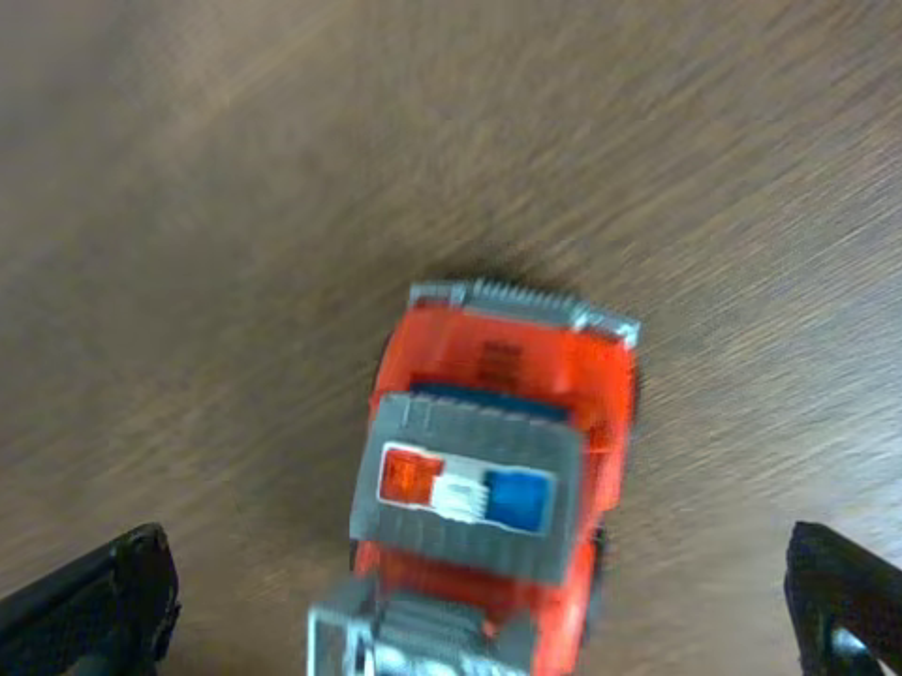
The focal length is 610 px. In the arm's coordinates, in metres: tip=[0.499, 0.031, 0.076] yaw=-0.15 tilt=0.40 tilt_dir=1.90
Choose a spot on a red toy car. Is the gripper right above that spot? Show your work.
Red toy car: at (504, 391)
Going straight down, the gripper lands at: (473, 536)
Error right in the image ~ 0.003 m
Error up in the image ~ 0.022 m
Image right, in the arm's axes = (cos(yaw), sin(yaw)) = (cos(-0.15), sin(-0.15)) = (0.989, -0.149)
Image up, in the arm's axes = (-sin(yaw), cos(yaw)) = (0.149, 0.989)
Move = error right * image right + error up * image up = 0.003 * (0.989, -0.149) + 0.022 * (0.149, 0.989) = (0.006, 0.021) m
Goal = tip + move = (0.499, 0.031) + (0.006, 0.021) = (0.505, 0.052) m
Length of the move = sqrt(0.006**2 + 0.021**2) = 0.022 m
Lined up (within 0.02 m)? 0.022 >= 0.02, so no
